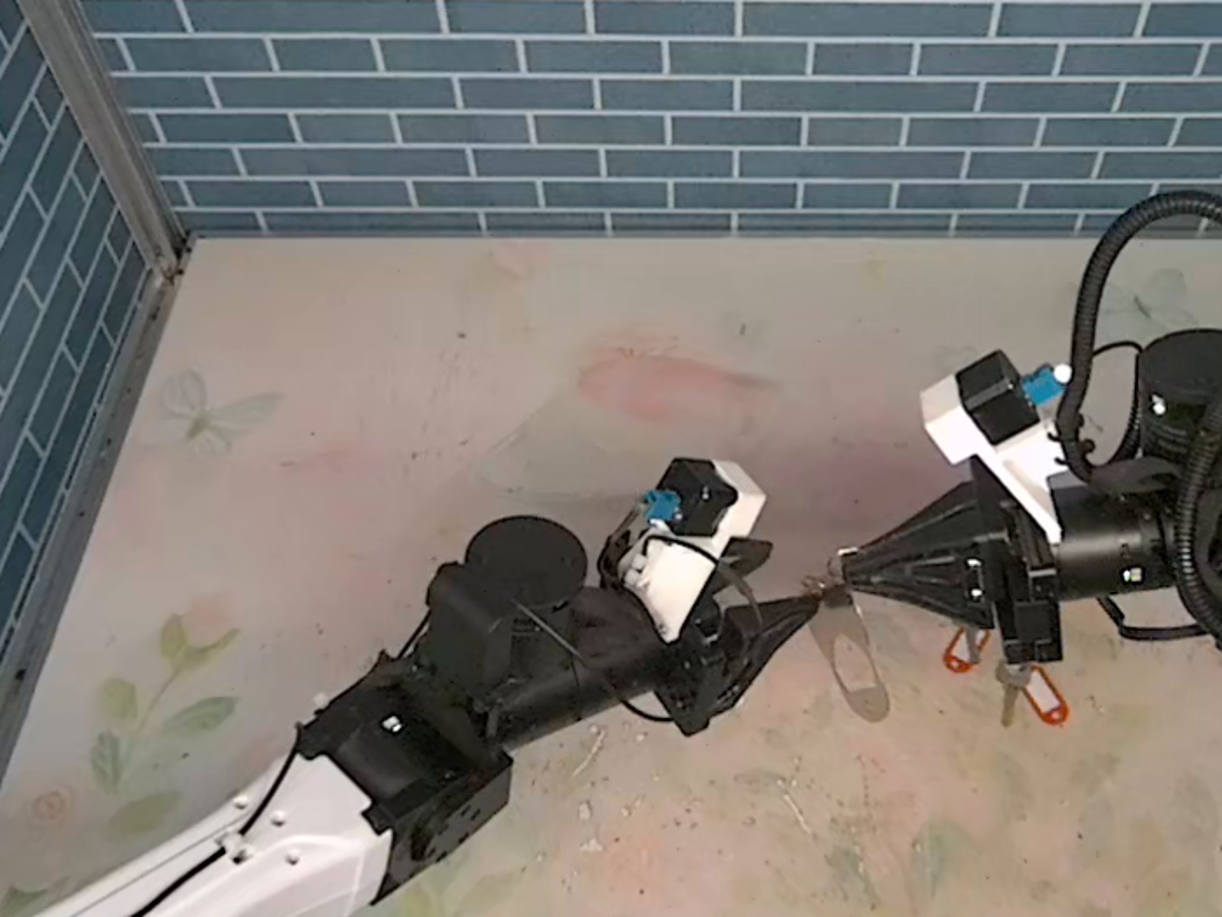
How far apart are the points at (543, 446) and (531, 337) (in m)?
0.123
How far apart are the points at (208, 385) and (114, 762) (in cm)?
33.8
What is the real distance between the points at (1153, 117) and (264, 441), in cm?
83.3
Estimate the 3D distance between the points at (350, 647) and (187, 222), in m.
0.523
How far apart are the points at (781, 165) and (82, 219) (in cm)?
62.7
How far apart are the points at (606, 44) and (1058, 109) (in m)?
0.408
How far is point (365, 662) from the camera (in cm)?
95.5
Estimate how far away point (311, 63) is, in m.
1.111
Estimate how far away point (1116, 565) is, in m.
0.623
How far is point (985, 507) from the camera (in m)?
0.634
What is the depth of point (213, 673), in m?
0.956
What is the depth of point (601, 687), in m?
0.652
